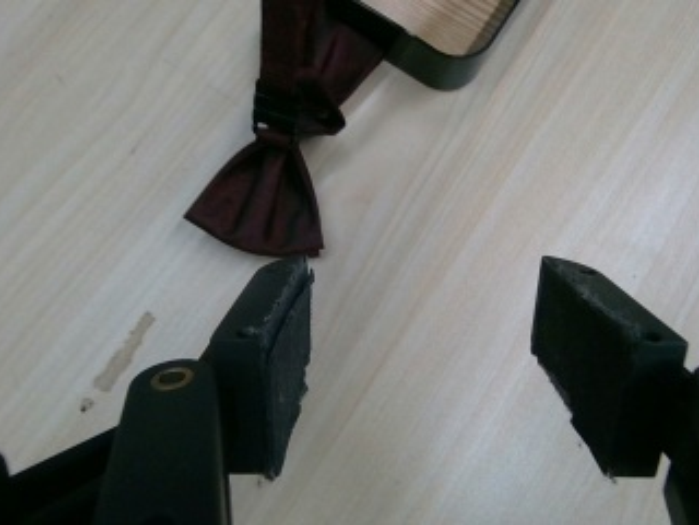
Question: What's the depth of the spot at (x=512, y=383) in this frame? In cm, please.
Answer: ~21.1 centimeters.

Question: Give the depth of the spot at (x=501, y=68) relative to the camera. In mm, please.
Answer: ~237 millimeters.

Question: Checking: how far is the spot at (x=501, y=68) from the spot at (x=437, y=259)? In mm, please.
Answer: ~105 millimeters.

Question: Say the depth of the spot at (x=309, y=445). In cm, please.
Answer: ~20.9 centimeters.

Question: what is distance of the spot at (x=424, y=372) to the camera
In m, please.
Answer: ~0.213 meters.

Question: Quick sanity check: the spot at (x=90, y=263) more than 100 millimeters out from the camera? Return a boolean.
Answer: True

